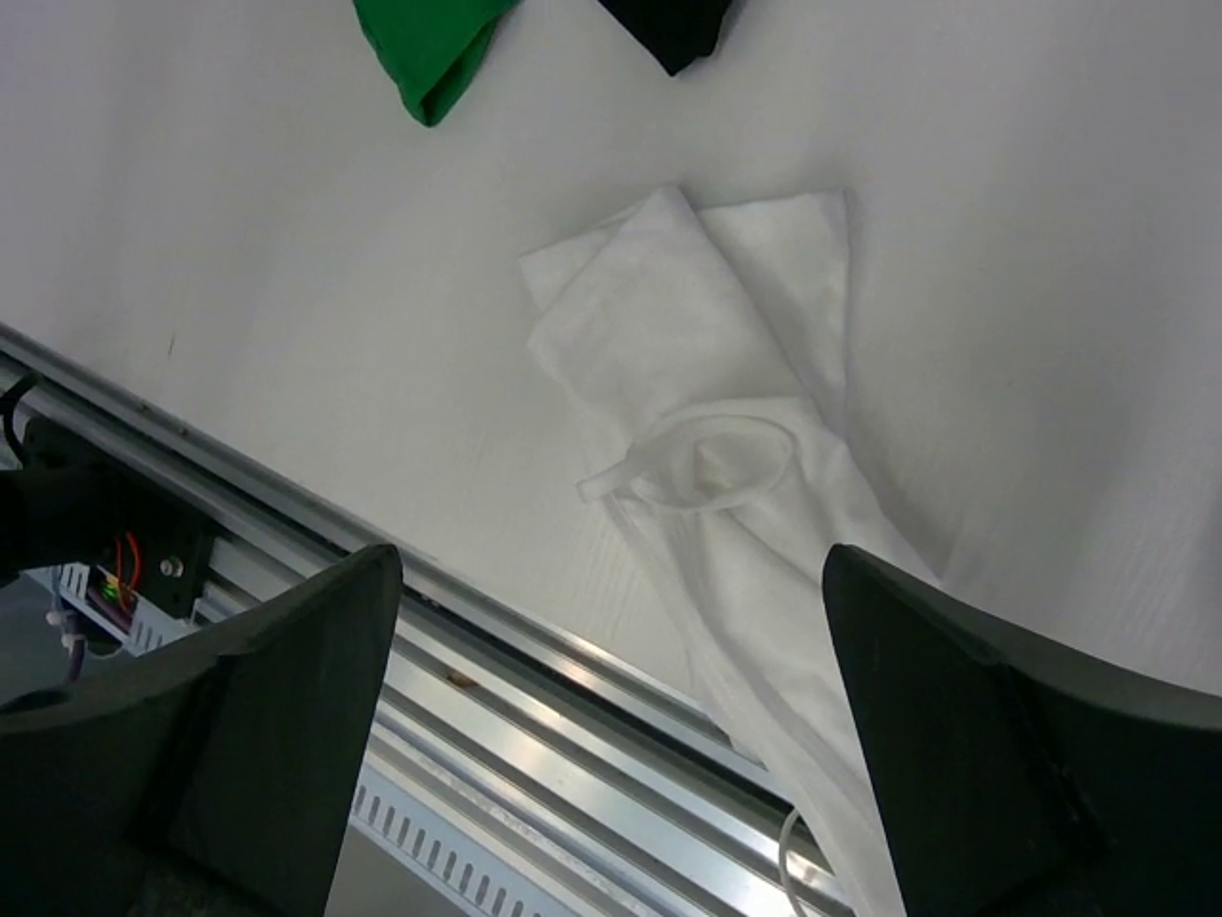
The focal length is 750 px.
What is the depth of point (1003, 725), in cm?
8.2
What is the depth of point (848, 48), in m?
0.295
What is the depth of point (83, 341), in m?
0.514
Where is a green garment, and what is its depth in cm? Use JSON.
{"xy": [430, 42], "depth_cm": 35.9}
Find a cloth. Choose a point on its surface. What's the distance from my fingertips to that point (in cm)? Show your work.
Where the fingertips would meet: at (609, 564), depth ≈ 14.9 cm
Cloth: at (728, 478), depth ≈ 29.9 cm
Forward = object depth − fingertip depth = 29.9 − 14.9 = 15.0 cm
Right of the fingertips ≈ 4.6 cm
Down from the fingertips ≈ -1.5 cm
Distance = √(forward² + right² + down²) = √(15.0² + 4.6² + (-1.5)²) = 15.8 cm
